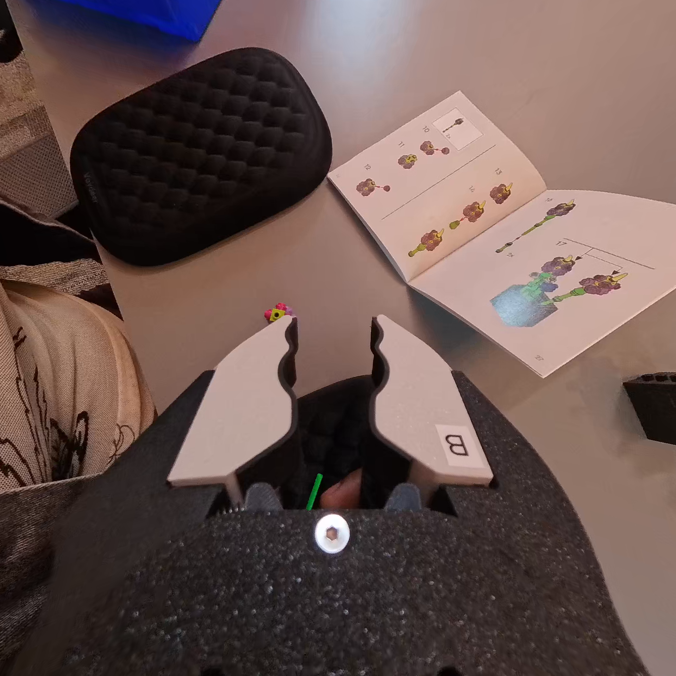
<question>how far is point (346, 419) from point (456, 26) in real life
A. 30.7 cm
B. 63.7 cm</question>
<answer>A</answer>
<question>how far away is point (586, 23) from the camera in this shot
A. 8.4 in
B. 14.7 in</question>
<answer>A</answer>
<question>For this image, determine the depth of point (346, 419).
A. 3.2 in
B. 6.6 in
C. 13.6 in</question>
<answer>B</answer>
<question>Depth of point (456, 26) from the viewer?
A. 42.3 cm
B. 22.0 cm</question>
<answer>B</answer>
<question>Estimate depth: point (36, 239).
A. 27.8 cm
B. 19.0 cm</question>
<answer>A</answer>
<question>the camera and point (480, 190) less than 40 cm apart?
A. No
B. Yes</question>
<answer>B</answer>
